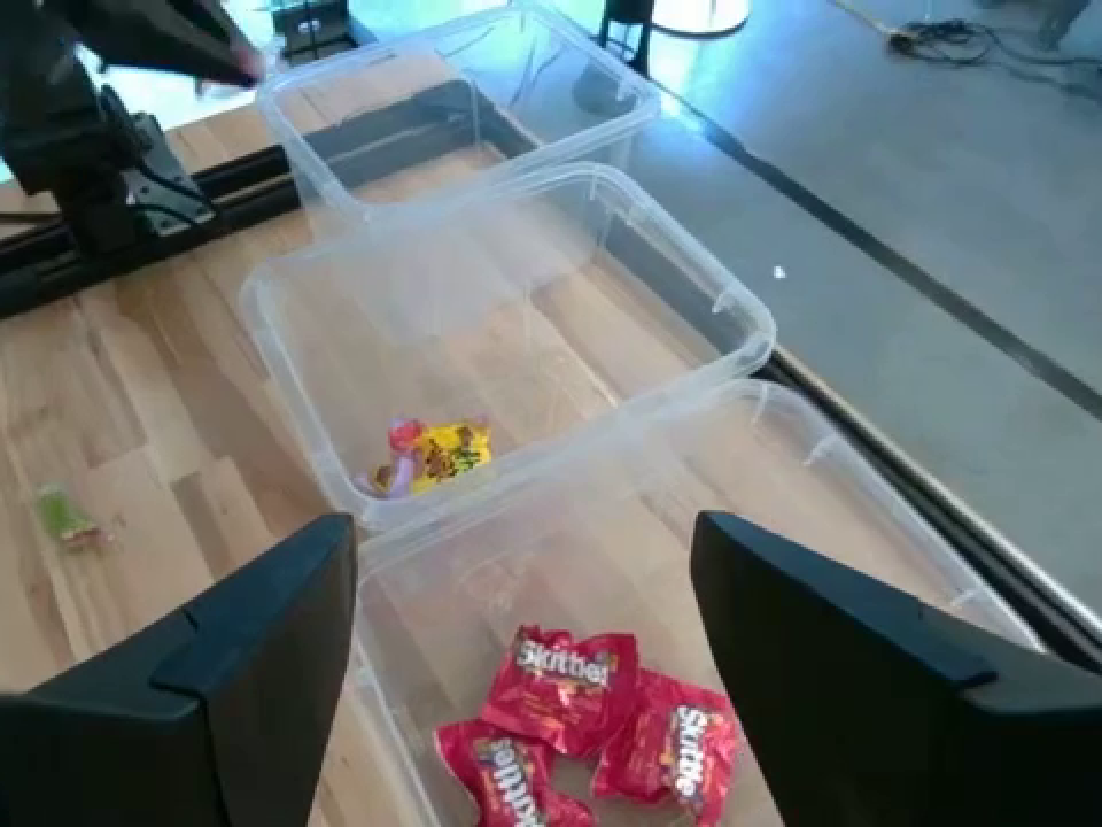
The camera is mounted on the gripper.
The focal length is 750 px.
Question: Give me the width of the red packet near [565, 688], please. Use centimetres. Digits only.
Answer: 7.3

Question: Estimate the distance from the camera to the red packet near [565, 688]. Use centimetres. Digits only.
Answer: 41.8

